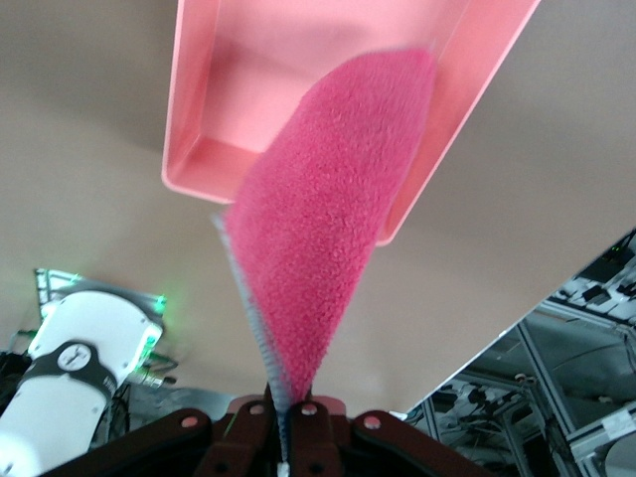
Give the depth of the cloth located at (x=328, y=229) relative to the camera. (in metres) 0.159 metres
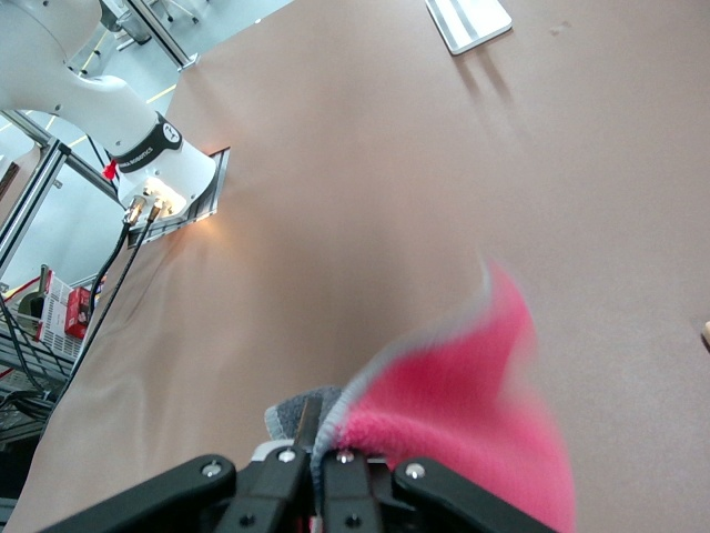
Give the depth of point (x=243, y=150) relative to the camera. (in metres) 0.866 metres
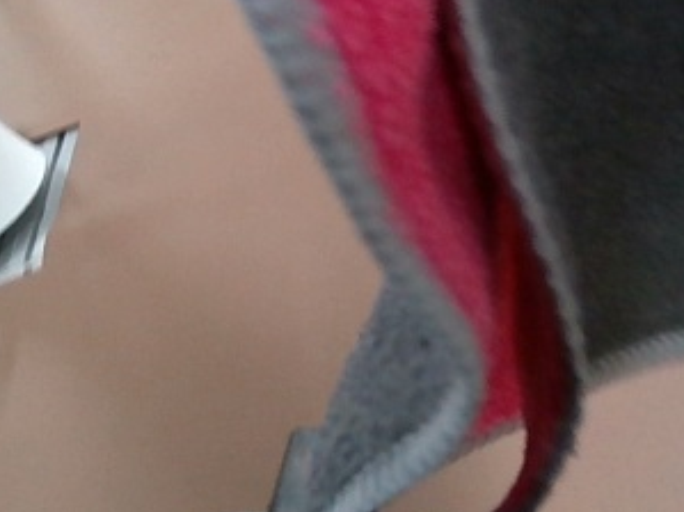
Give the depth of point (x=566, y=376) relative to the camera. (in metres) 0.124 metres
